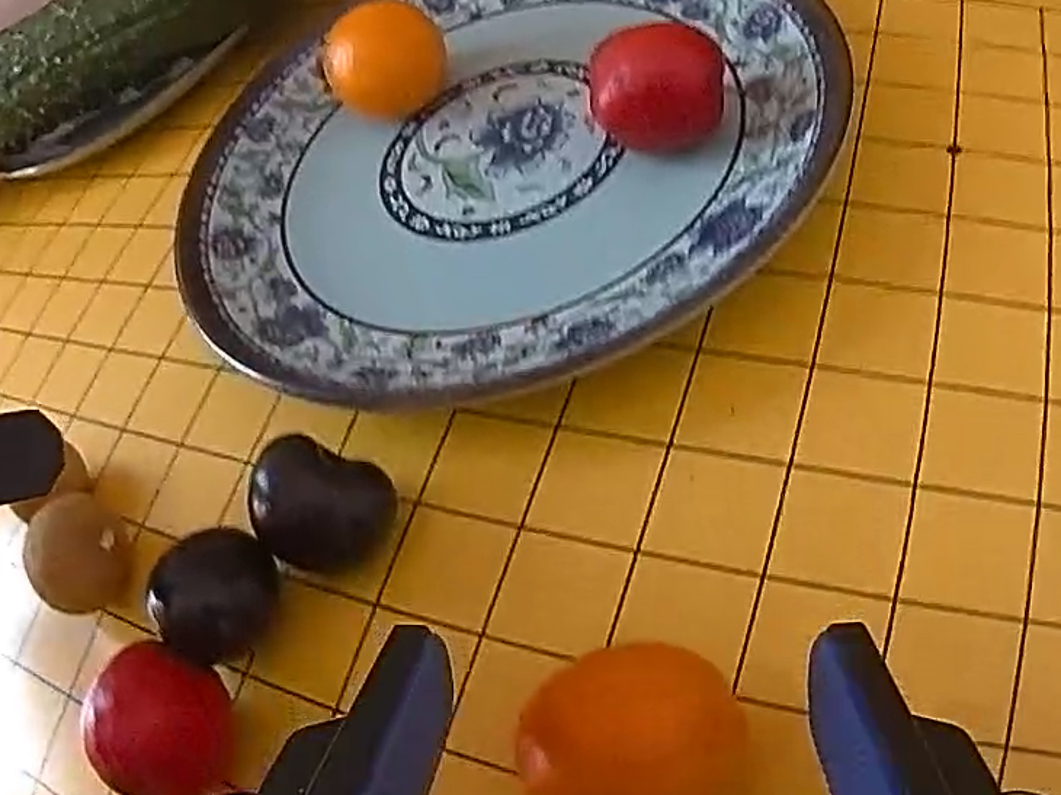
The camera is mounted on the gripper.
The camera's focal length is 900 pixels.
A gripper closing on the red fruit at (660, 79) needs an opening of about 3.0 cm.
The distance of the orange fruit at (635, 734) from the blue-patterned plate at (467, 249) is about 12.5 cm.
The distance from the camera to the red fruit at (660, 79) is 18.6 cm.
